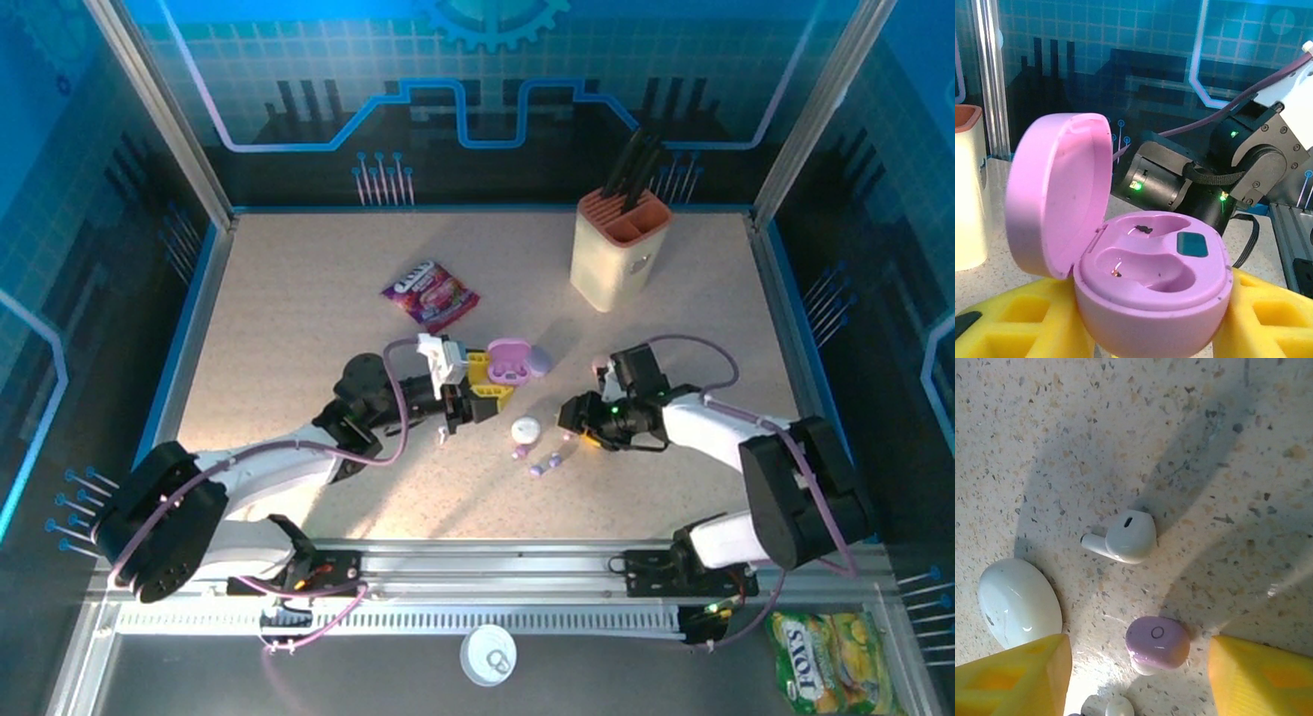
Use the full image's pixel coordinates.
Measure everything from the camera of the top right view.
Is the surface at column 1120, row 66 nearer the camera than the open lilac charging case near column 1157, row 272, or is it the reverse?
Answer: open lilac charging case near column 1157, row 272
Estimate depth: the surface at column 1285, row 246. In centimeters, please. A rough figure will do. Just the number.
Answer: 52
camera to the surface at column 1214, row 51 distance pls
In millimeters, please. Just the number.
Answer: 591
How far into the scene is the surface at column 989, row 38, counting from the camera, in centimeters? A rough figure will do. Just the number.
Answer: 71
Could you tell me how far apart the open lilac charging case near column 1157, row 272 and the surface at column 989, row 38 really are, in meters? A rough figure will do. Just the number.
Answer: 0.81
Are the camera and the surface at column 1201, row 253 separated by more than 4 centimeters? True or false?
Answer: True
